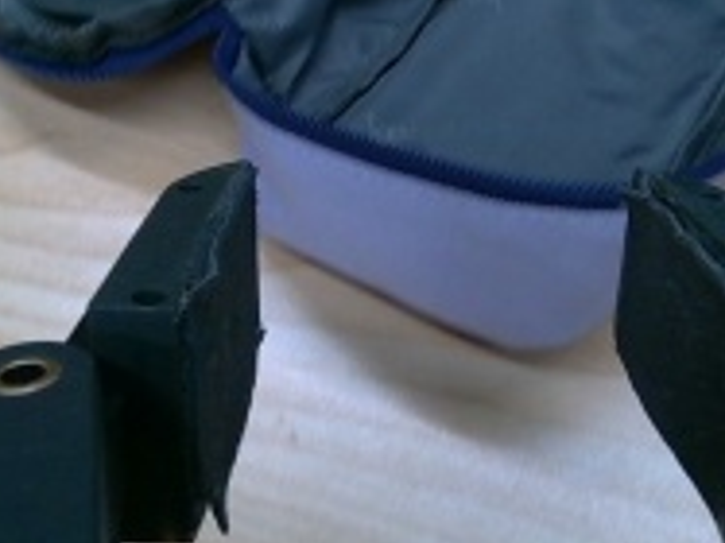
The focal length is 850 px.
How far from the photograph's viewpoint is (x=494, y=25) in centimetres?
24.2

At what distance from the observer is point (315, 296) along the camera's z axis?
0.651 ft

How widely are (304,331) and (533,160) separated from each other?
0.240 ft

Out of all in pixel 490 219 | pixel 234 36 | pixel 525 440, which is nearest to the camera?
pixel 490 219

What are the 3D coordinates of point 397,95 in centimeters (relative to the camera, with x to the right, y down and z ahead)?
(1.0, -4.9, 22.8)

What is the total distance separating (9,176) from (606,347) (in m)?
0.156

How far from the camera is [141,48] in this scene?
0.679ft

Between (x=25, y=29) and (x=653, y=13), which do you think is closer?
(x=25, y=29)

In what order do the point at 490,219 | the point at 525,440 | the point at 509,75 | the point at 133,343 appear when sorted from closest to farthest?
1. the point at 133,343
2. the point at 490,219
3. the point at 525,440
4. the point at 509,75

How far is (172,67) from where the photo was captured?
0.795 feet

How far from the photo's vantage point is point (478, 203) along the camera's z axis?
15.6 centimetres

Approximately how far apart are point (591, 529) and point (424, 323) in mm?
55

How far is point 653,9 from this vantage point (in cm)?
24.3

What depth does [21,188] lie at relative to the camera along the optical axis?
0.715ft

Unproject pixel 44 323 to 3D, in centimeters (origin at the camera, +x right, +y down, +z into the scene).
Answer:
(-7.3, 1.2, 19.6)

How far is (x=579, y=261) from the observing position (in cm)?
16.0

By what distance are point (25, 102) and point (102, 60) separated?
4.0 cm

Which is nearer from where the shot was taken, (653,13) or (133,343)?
(133,343)

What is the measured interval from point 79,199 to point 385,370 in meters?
0.092

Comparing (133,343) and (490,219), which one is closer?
(133,343)

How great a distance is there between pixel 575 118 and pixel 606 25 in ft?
0.128

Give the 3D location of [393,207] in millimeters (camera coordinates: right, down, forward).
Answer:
(6, -13, 169)

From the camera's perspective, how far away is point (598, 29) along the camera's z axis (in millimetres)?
240
